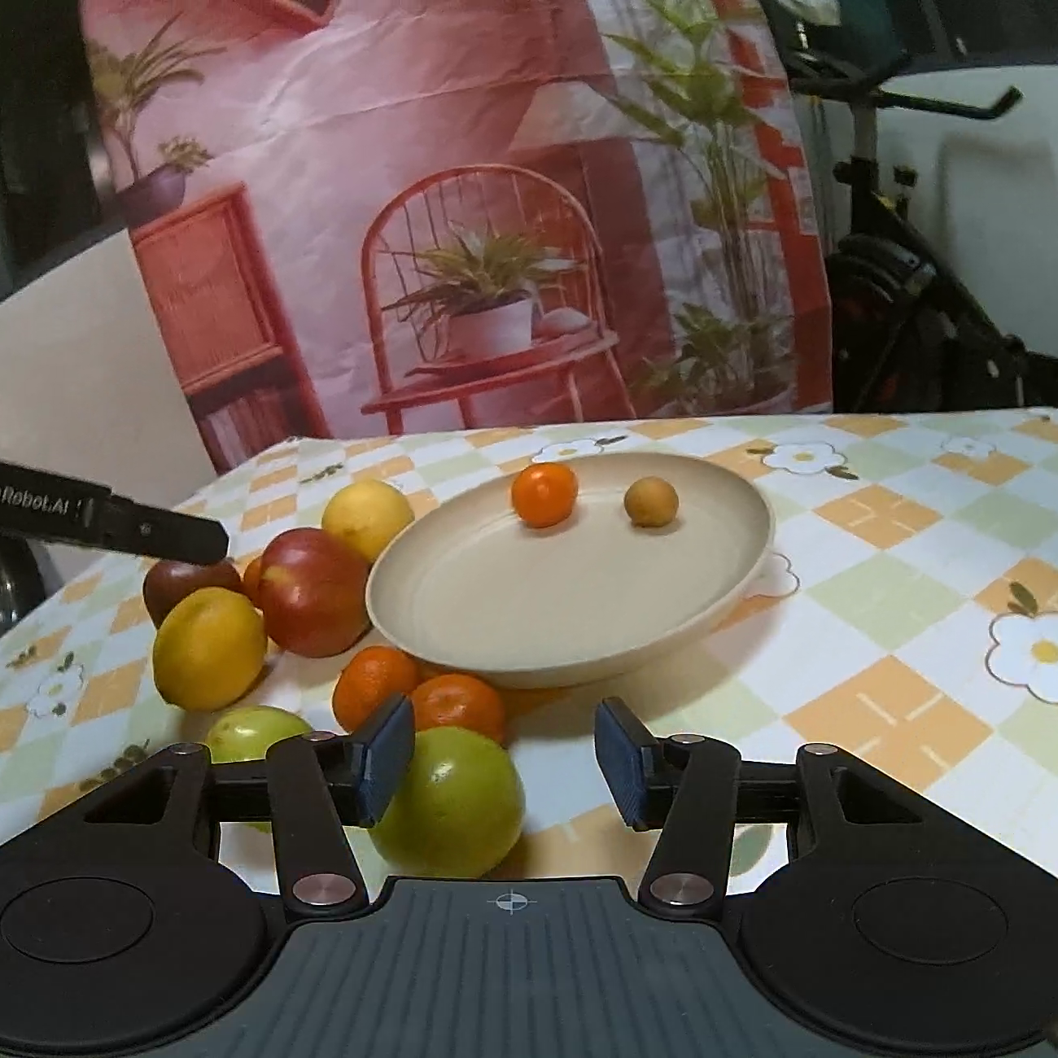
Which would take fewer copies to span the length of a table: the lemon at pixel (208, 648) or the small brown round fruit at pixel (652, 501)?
The lemon.
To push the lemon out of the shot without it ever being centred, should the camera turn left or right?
Right.
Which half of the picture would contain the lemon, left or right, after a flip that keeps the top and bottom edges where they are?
Right.
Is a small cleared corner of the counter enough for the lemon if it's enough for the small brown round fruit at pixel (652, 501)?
No.
